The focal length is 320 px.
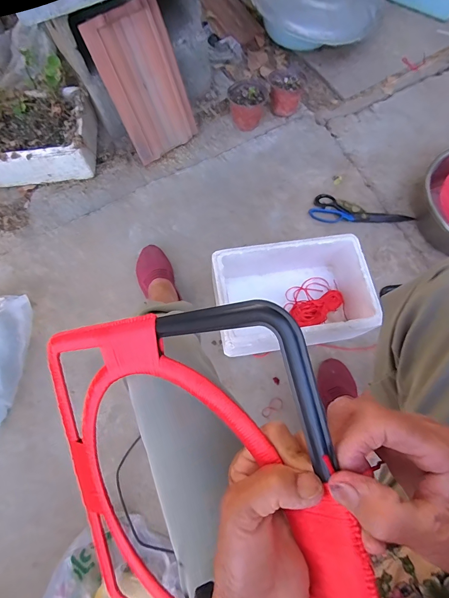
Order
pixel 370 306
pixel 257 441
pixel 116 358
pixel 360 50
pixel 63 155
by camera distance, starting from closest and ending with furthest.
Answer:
pixel 257 441 → pixel 116 358 → pixel 370 306 → pixel 63 155 → pixel 360 50

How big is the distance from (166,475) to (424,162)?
1138 mm

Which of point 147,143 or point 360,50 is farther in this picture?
point 360,50

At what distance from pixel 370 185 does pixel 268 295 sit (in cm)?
50.0

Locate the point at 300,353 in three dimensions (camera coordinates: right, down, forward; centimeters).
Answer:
(4.4, 3.1, 18.5)

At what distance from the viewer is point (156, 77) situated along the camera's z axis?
2.839 feet

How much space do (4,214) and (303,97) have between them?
1.040 m

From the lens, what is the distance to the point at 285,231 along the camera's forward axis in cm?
91.9

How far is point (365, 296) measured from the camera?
0.709 metres

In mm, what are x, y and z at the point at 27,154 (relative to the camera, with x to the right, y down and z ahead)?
(-524, -386, 857)

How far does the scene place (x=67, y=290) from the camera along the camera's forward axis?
0.831 metres

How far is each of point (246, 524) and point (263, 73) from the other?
1368 mm

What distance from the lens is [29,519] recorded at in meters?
0.706

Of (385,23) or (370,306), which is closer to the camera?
(370,306)

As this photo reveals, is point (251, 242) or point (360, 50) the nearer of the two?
point (251, 242)

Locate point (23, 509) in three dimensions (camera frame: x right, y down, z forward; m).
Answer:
(-0.438, 0.458, 0.712)

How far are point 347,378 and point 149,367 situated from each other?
0.599m

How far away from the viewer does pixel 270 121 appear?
105.0cm

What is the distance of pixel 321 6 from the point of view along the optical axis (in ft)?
3.258

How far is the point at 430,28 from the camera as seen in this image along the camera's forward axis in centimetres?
121.5

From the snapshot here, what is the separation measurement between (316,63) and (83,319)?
1194 mm

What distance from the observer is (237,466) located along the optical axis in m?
0.233

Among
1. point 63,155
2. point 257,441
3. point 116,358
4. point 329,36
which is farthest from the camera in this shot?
point 329,36
